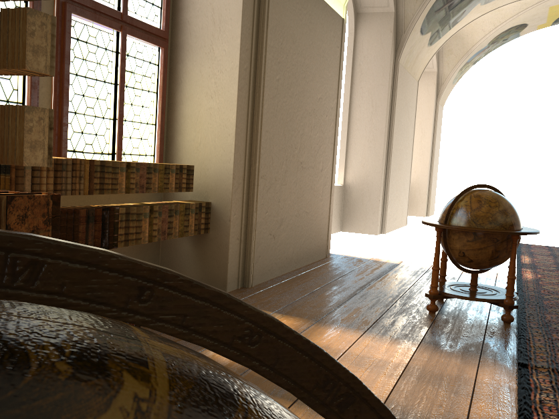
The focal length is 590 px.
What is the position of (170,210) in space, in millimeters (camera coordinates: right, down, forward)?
(-1107, 8, 6072)

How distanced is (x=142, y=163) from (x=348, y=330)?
8.13 ft

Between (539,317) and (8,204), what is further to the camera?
(539,317)

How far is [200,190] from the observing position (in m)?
6.91

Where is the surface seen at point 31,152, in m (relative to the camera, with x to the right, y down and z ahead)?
(-1.10, -0.25, 2.69)

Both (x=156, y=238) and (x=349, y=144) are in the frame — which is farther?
(x=349, y=144)

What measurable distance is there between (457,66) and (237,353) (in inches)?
864

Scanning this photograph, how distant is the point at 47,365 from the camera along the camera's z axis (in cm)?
32

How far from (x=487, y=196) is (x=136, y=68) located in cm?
400

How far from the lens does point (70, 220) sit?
4.75 m

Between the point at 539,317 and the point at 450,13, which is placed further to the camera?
the point at 450,13

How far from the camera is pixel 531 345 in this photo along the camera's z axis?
17.2 ft

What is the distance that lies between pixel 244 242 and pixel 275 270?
3.11ft

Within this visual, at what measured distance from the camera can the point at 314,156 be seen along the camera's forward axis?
9.04 metres

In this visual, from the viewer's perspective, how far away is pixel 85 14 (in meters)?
5.54

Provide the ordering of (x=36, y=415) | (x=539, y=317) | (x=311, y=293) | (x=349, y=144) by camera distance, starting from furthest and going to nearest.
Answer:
1. (x=349, y=144)
2. (x=311, y=293)
3. (x=539, y=317)
4. (x=36, y=415)

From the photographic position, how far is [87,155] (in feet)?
19.1

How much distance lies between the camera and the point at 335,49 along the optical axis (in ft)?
31.3

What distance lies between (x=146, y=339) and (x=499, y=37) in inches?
888

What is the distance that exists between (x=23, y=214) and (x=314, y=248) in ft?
23.0

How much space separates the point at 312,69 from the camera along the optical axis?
28.3ft

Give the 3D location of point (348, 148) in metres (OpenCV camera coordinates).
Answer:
(1.68, -1.47, 14.30)

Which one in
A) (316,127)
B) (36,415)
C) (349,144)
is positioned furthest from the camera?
(349,144)
